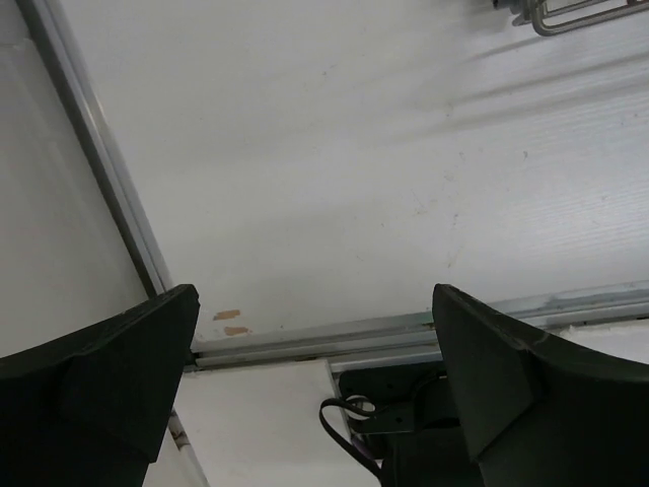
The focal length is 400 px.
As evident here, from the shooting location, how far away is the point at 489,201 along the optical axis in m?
0.300

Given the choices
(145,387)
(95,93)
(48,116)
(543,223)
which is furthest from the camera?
(48,116)

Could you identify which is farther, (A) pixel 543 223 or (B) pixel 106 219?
(B) pixel 106 219

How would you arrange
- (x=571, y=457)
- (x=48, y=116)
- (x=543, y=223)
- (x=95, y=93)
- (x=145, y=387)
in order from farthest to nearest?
(x=48, y=116)
(x=95, y=93)
(x=543, y=223)
(x=145, y=387)
(x=571, y=457)

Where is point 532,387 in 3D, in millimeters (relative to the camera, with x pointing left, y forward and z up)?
(-40, 77, -27)

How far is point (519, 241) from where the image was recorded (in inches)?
12.03

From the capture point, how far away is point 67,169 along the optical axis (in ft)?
1.338

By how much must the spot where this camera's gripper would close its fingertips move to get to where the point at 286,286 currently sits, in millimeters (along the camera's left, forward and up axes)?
(32, 214, -18)

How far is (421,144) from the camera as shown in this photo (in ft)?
0.974

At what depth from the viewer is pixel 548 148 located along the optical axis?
0.917 ft

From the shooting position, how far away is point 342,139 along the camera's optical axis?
1.012 feet

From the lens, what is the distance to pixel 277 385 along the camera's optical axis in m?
0.398

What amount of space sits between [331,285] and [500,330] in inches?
10.25

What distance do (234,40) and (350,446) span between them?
1.169ft

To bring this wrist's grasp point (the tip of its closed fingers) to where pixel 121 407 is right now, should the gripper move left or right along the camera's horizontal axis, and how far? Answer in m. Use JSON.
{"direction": "left", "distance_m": 0.045}

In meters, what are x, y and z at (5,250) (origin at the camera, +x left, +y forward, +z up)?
(0.275, 0.335, -0.001)

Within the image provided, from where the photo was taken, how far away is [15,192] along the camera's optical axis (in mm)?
353

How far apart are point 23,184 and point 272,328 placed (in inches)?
10.43

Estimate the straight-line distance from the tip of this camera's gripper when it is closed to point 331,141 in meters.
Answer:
0.190

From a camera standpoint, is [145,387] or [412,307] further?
[412,307]

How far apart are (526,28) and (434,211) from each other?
5.34 inches

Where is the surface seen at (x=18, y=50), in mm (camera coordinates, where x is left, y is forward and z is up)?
(296, 377, 191)

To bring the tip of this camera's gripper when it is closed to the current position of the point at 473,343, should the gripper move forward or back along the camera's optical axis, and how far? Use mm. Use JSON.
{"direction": "back", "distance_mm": 40}

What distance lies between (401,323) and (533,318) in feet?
0.356

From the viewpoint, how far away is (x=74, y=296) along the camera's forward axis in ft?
1.271

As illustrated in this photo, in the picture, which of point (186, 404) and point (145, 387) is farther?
point (186, 404)

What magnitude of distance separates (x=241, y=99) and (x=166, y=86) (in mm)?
67
